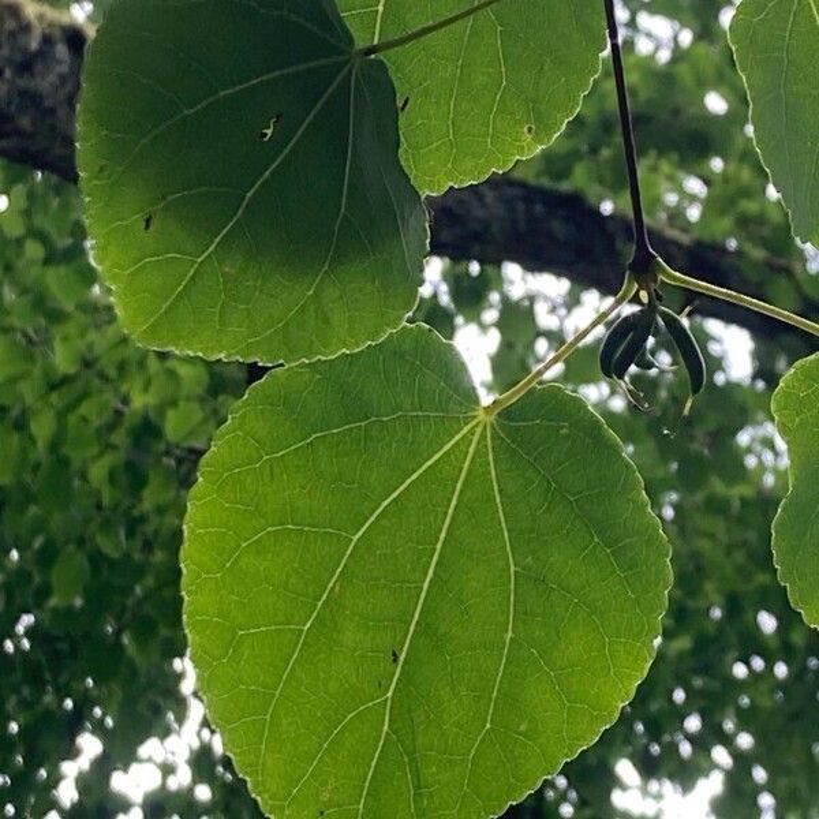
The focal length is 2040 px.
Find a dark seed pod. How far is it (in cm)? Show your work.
Position in the image: (685, 350)
Edges: (665, 307), (702, 389)
Size in pixels = sqrt((702 - 665)**2 + (389 - 307)**2) = 90 px
Actual size ~ 1.3 cm
Distance = focal length * actual size / size in pixels = 2040 * 1.3 / 90 = 29.5 cm
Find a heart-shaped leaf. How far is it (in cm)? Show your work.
Position in the image: (417, 584)
Edges: (187, 629), (662, 535)
Size in pixels = sqrt((662 - 187)**2 + (629 - 535)**2) = 484 px
Actual size ~ 7.4 cm
Distance = focal length * actual size / size in pixels = 2040 * 7.4 / 484 = 31.2 cm
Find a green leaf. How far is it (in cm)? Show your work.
Position in the image: (803, 489)
Edges: (800, 363), (808, 623)
Size in pixels = sqrt((808 - 800)**2 + (623 - 363)**2) = 260 px
Actual size ~ 4.4 cm
Distance = focal length * actual size / size in pixels = 2040 * 4.4 / 260 = 34.5 cm
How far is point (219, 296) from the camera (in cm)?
28.7
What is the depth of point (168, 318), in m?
0.287
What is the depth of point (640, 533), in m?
0.314
